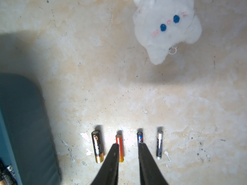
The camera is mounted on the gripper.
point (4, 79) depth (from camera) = 13.4 centimetres.
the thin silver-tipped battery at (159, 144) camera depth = 16.4 centimetres.
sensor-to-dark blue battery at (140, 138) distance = 16.6 centimetres.
